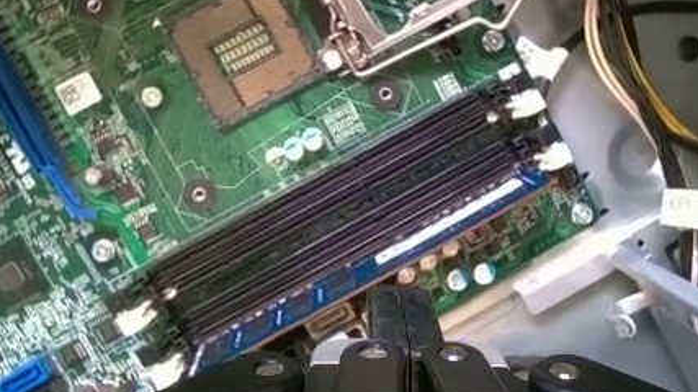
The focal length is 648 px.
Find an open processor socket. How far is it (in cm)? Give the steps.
Pixel: (247, 49)
Edge pixels: (217, 1), (270, 102)
Span in the image = √((270 - 217)² + (102 - 1)²) = 114 px
Real span ≈ 4.0 cm
Distance from the camera = focal length · real span / span in the image = 648 · 4.0 / 114 = 22.7 cm
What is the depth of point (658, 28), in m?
0.25
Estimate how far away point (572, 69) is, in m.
0.25
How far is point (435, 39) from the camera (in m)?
0.22
